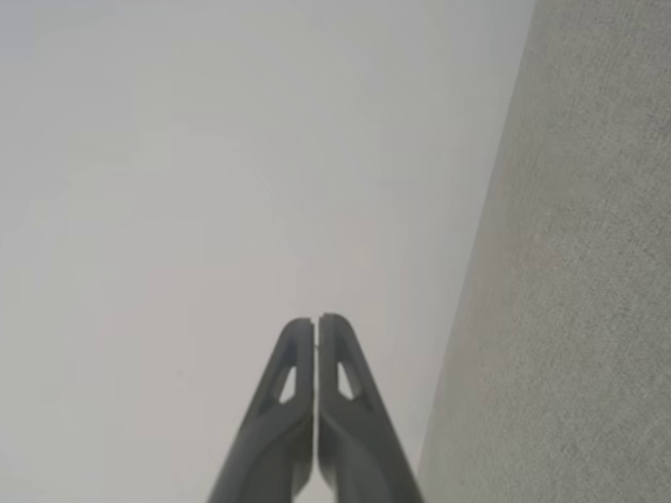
The picture puts pixel (338,115) at a depth of 55.8 centimeters.
Seen from the camera, pixel (260,38) lies at a depth of 51.8 centimeters.
Weighing pixel (527,442) against pixel (201,200) for camera distance, the nearer is pixel (527,442).
